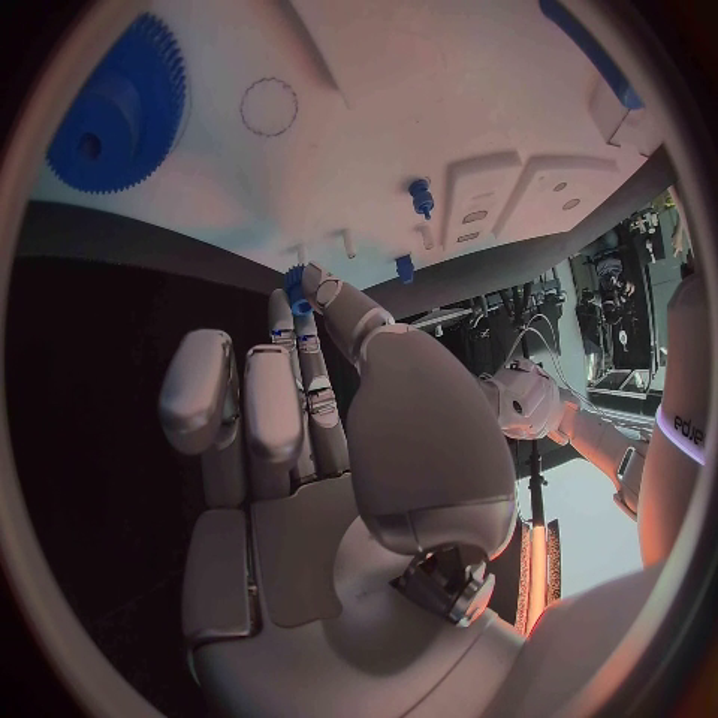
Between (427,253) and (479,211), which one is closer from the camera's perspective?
(479,211)

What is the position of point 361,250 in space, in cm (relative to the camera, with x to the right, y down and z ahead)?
(0.7, -8.7, 18.9)

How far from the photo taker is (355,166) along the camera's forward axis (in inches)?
3.69

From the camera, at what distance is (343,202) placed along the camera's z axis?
0.12 metres

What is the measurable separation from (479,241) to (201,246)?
0.911ft

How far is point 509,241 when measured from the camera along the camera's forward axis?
0.21 metres

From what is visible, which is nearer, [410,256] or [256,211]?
[256,211]

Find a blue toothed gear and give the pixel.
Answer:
(118, 121)

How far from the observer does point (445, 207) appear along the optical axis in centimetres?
13.9

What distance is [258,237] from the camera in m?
0.13

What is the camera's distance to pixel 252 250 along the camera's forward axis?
13.9 cm

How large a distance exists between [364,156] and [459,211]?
0.09 m

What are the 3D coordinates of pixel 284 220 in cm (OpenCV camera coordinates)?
(-4.7, -7.6, 12.1)

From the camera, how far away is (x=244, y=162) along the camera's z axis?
0.231ft

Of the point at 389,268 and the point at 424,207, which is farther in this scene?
the point at 389,268

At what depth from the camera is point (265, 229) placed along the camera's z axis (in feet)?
0.40

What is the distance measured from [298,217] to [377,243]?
87 mm
